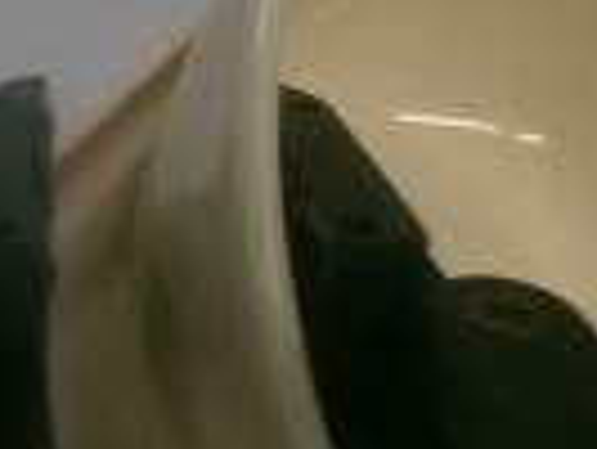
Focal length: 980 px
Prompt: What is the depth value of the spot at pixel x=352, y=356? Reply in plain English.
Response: Measured from the camera, the spot at pixel x=352, y=356 is 7.6 centimeters away.

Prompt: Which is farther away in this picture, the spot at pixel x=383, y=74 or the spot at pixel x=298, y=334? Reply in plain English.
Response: Measured from the camera, the farther of the spot at pixel x=383, y=74 and the spot at pixel x=298, y=334 is the spot at pixel x=383, y=74.

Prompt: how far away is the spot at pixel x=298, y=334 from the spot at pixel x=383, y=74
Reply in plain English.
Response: The distance separating the spot at pixel x=383, y=74 and the spot at pixel x=298, y=334 is roughly 8.2 centimeters.

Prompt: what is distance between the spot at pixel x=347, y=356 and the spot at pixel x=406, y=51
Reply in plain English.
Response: distance from the spot at pixel x=347, y=356 to the spot at pixel x=406, y=51 is roughly 8.1 centimeters

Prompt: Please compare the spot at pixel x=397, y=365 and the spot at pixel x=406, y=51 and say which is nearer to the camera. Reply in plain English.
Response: Depth-wise, of the spot at pixel x=397, y=365 and the spot at pixel x=406, y=51, the nearer is the spot at pixel x=397, y=365.

